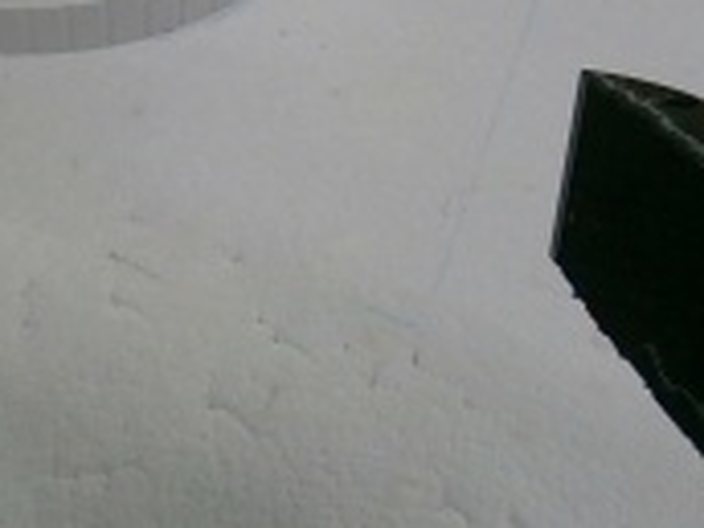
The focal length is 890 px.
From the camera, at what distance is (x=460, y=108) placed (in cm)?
22.2

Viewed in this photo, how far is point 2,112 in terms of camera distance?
199 mm

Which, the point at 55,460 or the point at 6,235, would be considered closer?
the point at 55,460

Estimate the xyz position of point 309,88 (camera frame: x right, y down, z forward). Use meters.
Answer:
(-0.011, -0.044, 0.219)

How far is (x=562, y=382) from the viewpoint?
183 millimetres

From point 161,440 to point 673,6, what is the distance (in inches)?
7.36

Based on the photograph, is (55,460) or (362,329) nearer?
(55,460)

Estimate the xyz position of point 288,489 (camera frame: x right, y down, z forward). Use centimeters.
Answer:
(-1.2, 3.9, 16.1)

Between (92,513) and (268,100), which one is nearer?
(92,513)

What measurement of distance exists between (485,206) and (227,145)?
5.9cm

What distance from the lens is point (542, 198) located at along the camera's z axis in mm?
209

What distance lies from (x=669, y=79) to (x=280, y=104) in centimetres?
10.0

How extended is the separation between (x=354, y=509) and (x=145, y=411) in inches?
1.61

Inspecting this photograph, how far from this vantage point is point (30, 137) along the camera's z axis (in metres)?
0.196

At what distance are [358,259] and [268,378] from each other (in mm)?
35

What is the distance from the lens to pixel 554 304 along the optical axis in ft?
0.634

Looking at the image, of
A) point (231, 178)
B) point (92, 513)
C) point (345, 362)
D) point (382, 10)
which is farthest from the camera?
point (382, 10)

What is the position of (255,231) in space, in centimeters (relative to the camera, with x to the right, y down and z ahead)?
(-2.1, -0.7, 19.1)

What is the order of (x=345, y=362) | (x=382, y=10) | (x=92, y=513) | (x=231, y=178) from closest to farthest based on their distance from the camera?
(x=92, y=513) → (x=345, y=362) → (x=231, y=178) → (x=382, y=10)

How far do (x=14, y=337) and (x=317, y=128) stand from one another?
0.282 ft

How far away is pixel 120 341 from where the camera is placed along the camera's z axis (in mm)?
171

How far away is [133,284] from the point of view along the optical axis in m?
0.179

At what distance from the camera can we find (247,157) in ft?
0.665
